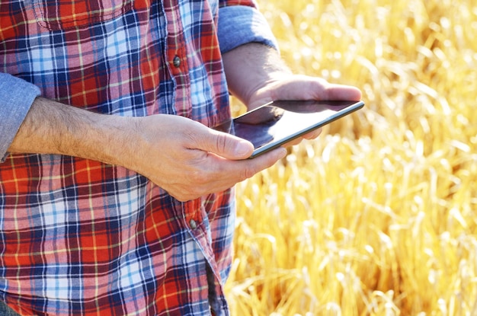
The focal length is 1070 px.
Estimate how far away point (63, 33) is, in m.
1.163
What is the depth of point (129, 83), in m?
1.197
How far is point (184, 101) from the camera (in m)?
1.251
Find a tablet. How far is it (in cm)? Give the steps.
Position in the image: (286, 122)
Endpoints: (214, 128), (363, 103)
Span in pixels = √((363 − 214)² + (128 − 103)²) = 151 px
Real span ≈ 18.0 cm
Distance = focal length × real span ÷ span in pixels = 1070 × 18.0 ÷ 151 = 127.5 cm
